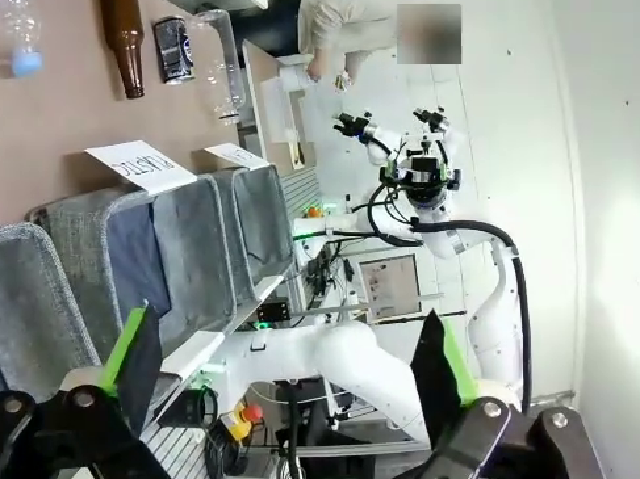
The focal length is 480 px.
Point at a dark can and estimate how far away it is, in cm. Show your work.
Position in the image: (171, 33)
Opposite edges: (158, 53), (189, 47)
Size in pixels = sqrt((189 - 158)^2 + (53 - 47)^2) = 32 px
Real size: about 5.4 cm
Depth = focal length * real size / size in pixels = 480 * 5.4 / 32 = 81.0 cm
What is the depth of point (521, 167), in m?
3.139
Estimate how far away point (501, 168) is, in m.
3.191
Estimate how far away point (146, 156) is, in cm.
58.1
